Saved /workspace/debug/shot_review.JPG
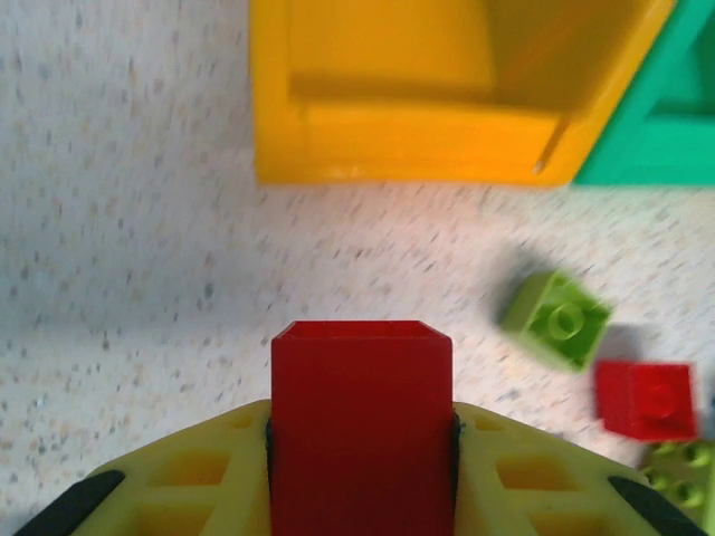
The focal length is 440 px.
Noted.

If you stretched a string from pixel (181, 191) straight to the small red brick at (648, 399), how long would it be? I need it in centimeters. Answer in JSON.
{"result_cm": 20.9}
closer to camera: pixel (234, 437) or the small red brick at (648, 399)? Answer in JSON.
{"result": "pixel (234, 437)"}
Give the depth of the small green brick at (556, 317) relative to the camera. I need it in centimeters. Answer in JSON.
{"result_cm": 18.1}
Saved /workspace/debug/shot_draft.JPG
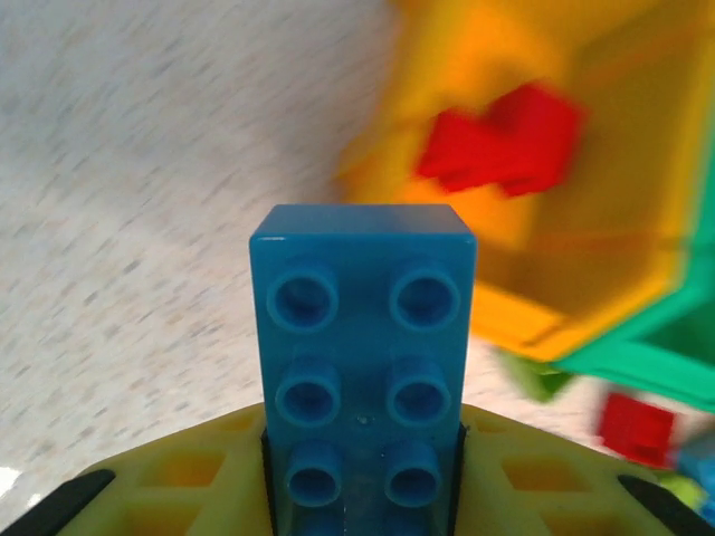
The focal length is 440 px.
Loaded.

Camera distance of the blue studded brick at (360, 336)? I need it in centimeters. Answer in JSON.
{"result_cm": 6.9}
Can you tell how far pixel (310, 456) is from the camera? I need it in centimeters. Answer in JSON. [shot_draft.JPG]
{"result_cm": 7.2}
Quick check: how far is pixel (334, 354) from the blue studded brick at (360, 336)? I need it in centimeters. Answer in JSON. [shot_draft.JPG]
{"result_cm": 0.5}
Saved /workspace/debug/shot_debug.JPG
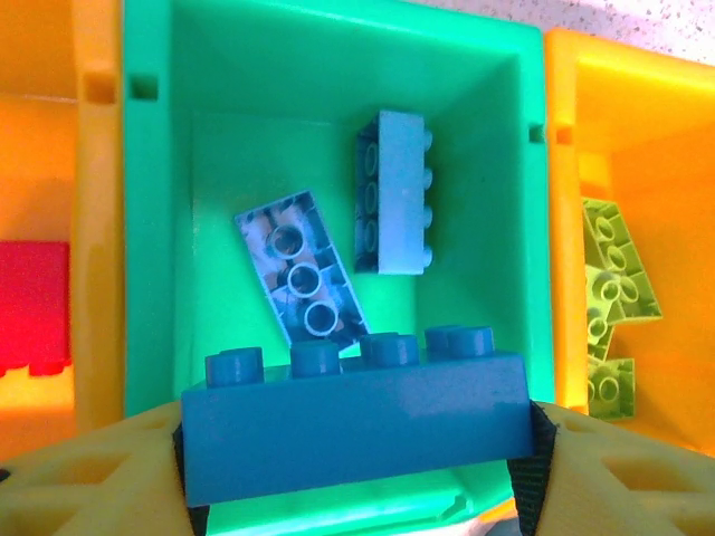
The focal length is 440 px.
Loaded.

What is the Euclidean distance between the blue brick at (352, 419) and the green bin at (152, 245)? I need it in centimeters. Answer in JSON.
{"result_cm": 6.2}
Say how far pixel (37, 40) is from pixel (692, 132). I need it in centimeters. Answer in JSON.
{"result_cm": 25.9}
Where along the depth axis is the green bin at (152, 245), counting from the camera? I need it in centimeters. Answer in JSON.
{"result_cm": 10.1}
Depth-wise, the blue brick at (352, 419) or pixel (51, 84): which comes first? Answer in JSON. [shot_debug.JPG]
{"result": "blue brick at (352, 419)"}
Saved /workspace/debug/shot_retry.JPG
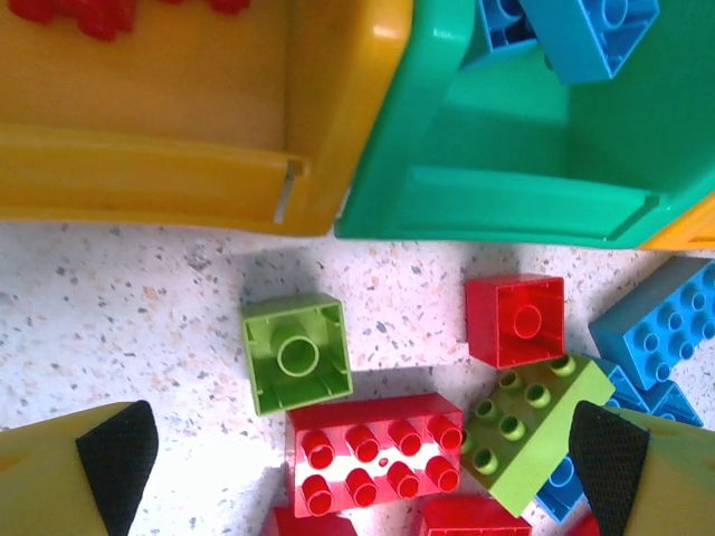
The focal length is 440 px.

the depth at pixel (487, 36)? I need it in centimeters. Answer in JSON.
{"result_cm": 14.2}
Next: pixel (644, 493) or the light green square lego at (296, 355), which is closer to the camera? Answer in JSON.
{"result": "pixel (644, 493)"}
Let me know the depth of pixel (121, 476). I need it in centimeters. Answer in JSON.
{"result_cm": 8.1}
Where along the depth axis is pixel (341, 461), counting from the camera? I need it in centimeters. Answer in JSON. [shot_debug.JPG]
{"result_cm": 7.5}
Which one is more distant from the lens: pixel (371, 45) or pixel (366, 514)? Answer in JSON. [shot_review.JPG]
{"result": "pixel (371, 45)"}
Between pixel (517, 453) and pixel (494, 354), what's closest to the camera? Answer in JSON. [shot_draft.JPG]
{"result": "pixel (517, 453)"}
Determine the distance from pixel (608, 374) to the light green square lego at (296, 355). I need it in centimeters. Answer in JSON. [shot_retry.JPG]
{"result_cm": 12.9}
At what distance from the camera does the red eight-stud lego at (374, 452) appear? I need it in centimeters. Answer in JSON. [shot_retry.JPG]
{"result_cm": 14.8}
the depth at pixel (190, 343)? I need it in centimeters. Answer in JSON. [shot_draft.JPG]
{"result_cm": 18.1}
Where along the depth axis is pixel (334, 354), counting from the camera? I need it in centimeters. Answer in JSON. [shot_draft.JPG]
{"result_cm": 7.0}
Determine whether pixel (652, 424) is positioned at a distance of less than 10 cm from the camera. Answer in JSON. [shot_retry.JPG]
{"result": true}
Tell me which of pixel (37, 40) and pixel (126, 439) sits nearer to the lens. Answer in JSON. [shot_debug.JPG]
{"result": "pixel (126, 439)"}
